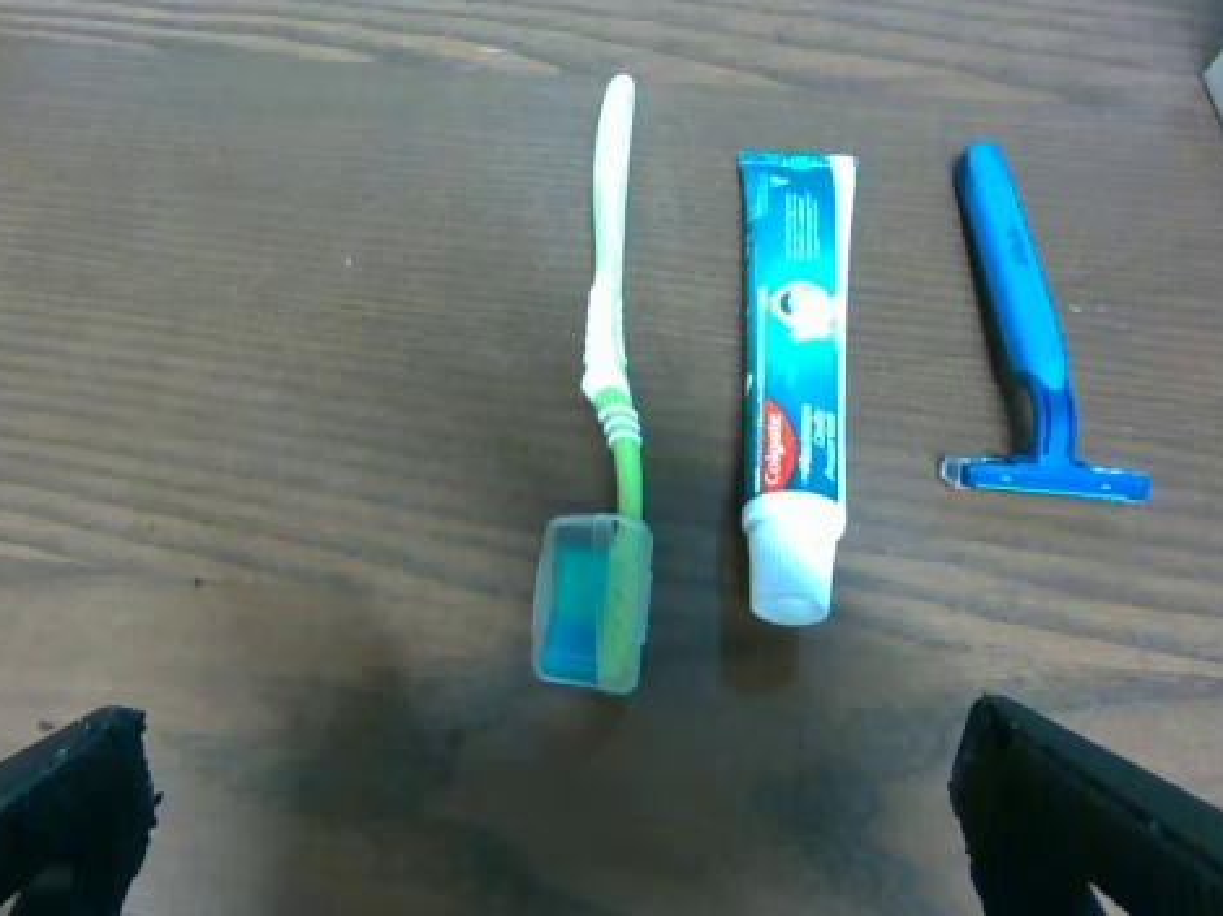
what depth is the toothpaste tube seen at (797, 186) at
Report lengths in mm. 233 mm.
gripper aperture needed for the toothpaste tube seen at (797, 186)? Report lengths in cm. 2.2 cm.
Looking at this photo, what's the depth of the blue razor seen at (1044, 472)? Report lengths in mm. 193 mm.
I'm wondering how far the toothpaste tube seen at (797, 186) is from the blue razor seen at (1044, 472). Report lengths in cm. 9.8 cm.
